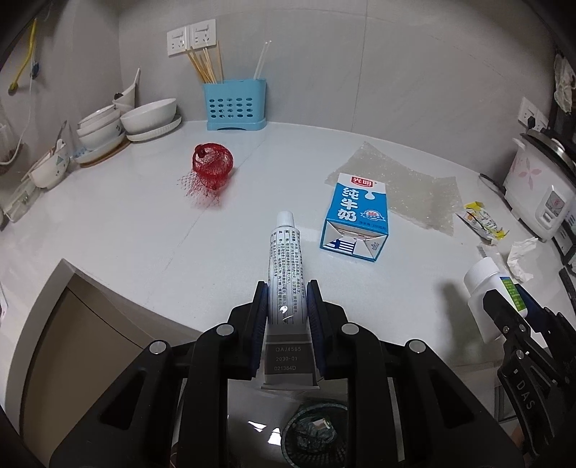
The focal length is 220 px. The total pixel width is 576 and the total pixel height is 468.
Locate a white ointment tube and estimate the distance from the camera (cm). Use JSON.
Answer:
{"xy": [284, 274], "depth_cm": 12.5}

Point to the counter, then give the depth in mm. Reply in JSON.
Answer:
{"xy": [144, 234], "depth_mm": 248}

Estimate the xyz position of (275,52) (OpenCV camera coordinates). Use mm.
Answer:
(-28, -462, 415)

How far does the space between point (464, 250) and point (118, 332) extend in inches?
27.03

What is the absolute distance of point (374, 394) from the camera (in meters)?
0.04

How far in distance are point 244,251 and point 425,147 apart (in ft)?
1.87

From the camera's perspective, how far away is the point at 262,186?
12.78 inches

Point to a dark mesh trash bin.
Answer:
(315, 430)

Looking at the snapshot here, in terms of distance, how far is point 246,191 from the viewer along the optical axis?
31.5 cm

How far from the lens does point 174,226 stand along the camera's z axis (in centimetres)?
26.0

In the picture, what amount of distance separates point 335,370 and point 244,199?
0.875 ft

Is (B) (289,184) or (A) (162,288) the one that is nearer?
(A) (162,288)

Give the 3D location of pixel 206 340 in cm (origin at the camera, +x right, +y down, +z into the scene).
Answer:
(-2.8, 3.7, 6.9)

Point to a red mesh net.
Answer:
[211,167]

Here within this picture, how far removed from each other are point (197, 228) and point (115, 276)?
0.399 feet

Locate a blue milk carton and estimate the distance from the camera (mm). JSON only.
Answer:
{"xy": [356, 216], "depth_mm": 217}

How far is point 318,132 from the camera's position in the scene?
515mm

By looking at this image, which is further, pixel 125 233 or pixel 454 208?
pixel 454 208

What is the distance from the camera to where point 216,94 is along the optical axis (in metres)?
0.45

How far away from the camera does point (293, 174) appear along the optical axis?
0.36m

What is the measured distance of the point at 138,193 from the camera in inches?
12.34

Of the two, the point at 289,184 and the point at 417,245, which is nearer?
the point at 417,245

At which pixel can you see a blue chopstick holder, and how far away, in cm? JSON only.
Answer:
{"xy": [236, 104], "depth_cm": 46.7}
